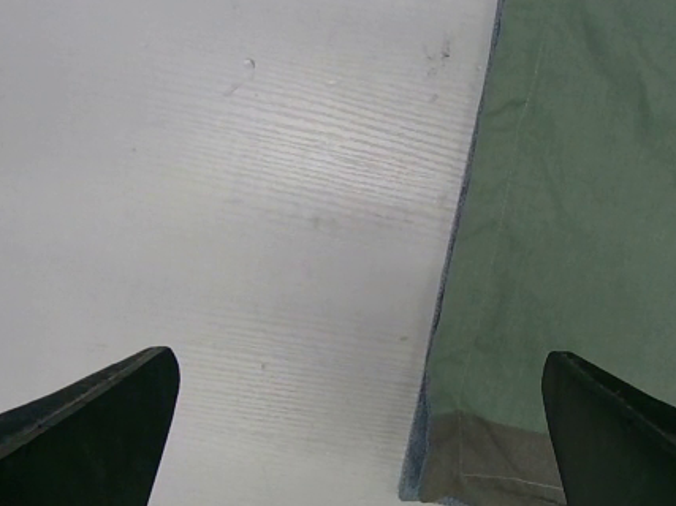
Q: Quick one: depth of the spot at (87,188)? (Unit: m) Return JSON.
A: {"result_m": 0.322}
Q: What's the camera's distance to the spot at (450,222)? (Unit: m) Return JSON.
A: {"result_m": 0.312}
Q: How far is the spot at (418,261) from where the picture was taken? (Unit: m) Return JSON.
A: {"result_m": 0.314}
